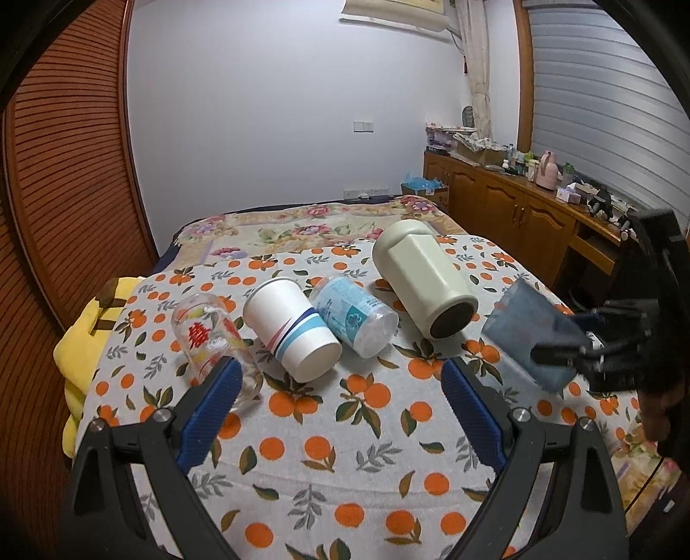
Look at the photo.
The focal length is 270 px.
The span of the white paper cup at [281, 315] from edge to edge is 56 mm.
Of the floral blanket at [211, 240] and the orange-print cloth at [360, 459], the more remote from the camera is the floral blanket.
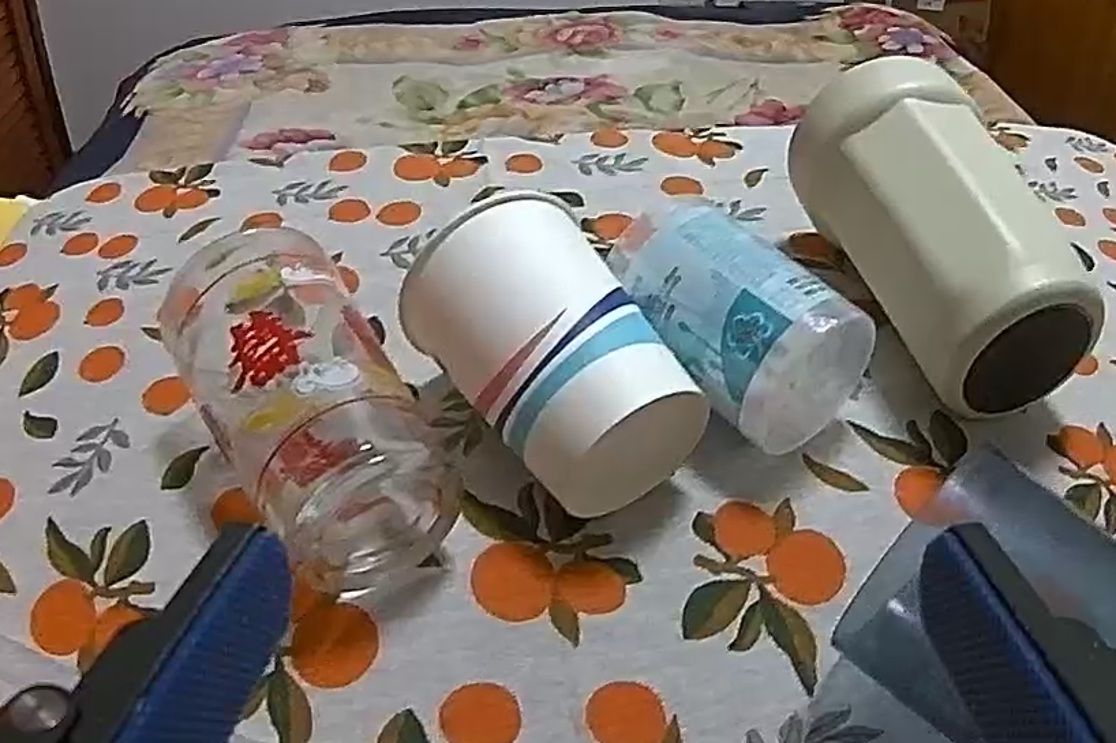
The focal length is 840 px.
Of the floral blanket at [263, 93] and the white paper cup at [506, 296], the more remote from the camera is the floral blanket.
